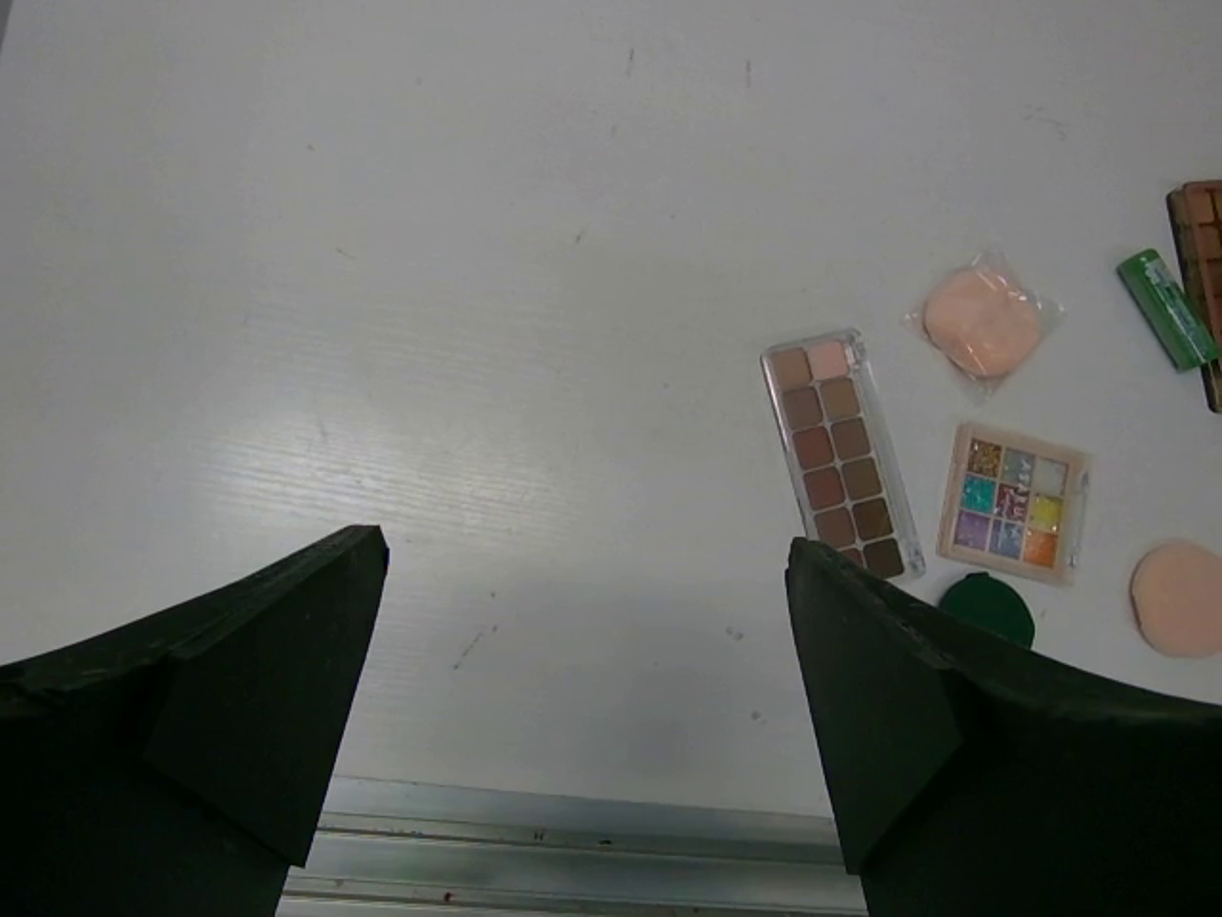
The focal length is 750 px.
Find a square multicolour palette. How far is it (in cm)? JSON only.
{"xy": [1014, 503], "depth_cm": 38.9}
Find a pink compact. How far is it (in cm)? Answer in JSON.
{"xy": [982, 321], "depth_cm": 38.8}
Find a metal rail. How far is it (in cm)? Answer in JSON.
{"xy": [575, 849], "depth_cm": 35.3}
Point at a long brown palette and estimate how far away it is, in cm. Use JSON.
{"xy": [842, 455], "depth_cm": 38.0}
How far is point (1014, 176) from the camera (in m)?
0.413
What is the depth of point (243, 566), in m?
0.344
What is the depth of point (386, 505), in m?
0.355
